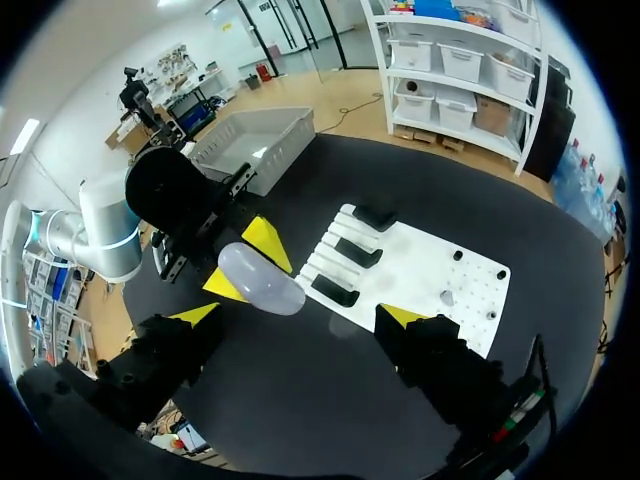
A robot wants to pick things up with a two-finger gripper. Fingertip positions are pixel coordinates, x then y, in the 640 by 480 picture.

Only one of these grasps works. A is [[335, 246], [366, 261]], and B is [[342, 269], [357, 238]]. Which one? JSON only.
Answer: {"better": "B", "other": "finger_hits_object"}

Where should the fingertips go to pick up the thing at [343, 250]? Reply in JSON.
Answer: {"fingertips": [[351, 270], [365, 244]]}

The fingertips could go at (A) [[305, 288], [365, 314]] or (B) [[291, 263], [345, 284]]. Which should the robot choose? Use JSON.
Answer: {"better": "A", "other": "slips"}

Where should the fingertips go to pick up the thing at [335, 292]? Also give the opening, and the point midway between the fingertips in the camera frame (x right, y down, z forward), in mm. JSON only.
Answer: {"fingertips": [[328, 308], [345, 281]], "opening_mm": 42, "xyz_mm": [39, 79, 265]}

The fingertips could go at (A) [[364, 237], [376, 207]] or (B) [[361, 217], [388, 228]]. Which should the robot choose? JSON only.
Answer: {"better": "A", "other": "too_narrow"}

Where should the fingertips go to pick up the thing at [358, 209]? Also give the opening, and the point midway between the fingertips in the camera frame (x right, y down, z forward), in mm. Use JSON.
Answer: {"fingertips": [[349, 218], [400, 222]], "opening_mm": 78, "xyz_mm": [100, -20, 303]}

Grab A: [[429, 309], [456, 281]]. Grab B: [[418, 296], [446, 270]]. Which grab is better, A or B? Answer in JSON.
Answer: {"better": "A", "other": "misses"}

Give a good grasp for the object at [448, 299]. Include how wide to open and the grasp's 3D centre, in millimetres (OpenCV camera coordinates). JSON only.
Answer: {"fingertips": [[440, 307], [453, 289]], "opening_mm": 31, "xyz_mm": [175, 82, 215]}

